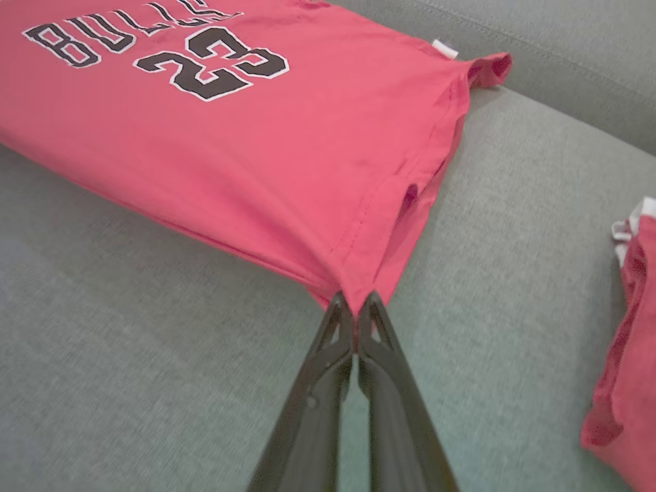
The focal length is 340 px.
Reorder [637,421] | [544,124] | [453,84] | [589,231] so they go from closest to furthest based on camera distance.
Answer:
[637,421]
[589,231]
[453,84]
[544,124]

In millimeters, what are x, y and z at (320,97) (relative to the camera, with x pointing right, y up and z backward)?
(-4, 97, -230)

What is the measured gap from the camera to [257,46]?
10.40 inches

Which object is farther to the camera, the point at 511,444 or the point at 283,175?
the point at 283,175

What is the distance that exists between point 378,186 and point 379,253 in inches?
1.75

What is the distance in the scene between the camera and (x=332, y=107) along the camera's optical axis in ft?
0.736

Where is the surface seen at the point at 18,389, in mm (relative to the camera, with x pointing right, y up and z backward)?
(-150, -69, -162)

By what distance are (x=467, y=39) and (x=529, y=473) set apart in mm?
456

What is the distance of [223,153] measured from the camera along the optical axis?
198 mm

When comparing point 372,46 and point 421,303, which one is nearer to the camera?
point 421,303

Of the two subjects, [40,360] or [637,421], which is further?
[40,360]

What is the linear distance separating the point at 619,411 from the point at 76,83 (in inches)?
13.79

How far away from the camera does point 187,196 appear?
0.605ft

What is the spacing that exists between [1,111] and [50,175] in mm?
52

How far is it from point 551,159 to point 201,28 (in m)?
0.284

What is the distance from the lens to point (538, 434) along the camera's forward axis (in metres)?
0.147

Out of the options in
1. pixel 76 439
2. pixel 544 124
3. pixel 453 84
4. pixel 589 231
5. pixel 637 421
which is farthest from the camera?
pixel 544 124

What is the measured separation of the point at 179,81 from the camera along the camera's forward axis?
0.766ft

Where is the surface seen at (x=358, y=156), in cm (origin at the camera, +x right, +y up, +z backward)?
(1.8, 5.2, -20.1)

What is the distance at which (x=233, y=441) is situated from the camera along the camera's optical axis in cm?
14.8

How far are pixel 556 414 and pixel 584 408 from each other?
0.054ft

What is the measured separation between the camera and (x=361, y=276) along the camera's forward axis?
0.152 metres

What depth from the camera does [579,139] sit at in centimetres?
26.2
